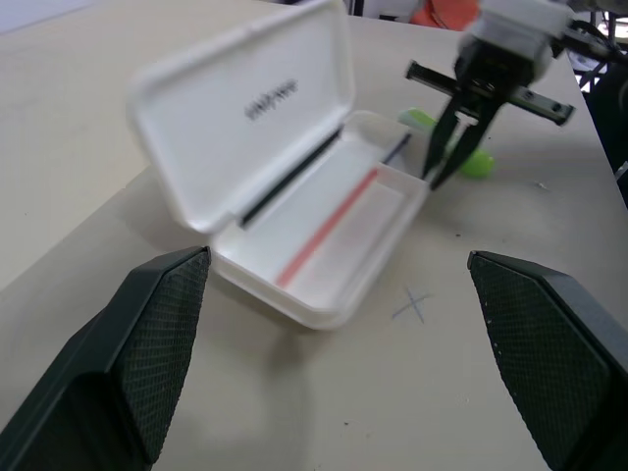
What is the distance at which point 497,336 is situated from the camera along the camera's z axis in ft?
0.290

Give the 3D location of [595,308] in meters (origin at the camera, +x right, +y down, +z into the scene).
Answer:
(0.049, 0.013, 0.067)

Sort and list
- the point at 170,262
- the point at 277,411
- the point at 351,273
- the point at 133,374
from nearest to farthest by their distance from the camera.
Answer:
1. the point at 133,374
2. the point at 170,262
3. the point at 277,411
4. the point at 351,273

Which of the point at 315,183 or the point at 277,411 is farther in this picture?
the point at 315,183

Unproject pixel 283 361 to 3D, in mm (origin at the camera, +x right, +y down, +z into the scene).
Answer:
(-15, 63, 195)

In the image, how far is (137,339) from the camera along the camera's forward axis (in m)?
0.063

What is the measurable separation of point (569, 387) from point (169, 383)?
0.072 metres

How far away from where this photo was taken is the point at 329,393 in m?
0.184

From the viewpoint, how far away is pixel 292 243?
0.807ft

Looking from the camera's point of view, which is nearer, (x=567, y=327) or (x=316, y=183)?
(x=567, y=327)

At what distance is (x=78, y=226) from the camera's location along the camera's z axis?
0.263 m

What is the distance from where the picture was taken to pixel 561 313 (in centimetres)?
6.7

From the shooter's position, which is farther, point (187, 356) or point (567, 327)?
point (187, 356)

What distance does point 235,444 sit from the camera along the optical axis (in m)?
0.165

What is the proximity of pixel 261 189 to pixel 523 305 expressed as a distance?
0.203 meters

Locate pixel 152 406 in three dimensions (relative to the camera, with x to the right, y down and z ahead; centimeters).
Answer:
(-2.8, 3.0, 6.8)

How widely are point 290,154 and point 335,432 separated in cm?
18.9

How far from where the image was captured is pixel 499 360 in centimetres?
8.7

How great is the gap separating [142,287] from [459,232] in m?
0.230

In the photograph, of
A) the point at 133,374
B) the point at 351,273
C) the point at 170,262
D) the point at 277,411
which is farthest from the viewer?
the point at 351,273

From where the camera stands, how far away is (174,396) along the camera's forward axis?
76mm

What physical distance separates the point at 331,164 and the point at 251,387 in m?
0.180

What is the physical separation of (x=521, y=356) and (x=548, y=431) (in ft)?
0.046
